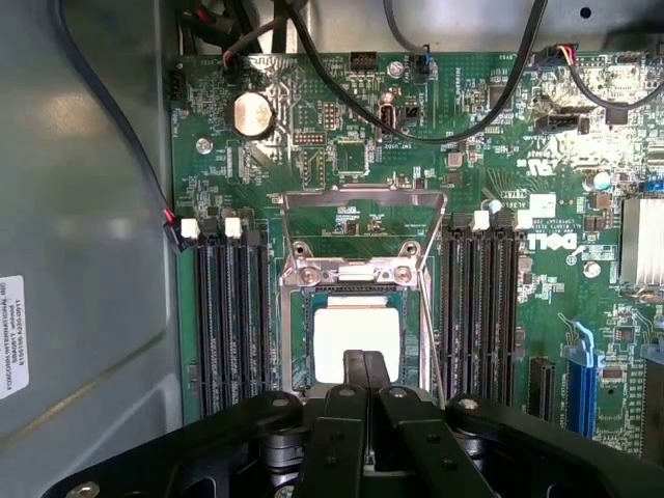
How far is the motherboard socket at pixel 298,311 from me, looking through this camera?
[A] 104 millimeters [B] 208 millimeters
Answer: B
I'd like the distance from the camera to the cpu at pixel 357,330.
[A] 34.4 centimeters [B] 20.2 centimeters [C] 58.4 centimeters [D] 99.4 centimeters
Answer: B
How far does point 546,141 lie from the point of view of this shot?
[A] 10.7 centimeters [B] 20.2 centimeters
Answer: B
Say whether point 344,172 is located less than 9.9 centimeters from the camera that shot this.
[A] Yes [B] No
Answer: B
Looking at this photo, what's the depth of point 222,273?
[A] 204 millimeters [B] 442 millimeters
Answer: A
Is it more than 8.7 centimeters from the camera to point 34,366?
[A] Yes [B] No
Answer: A
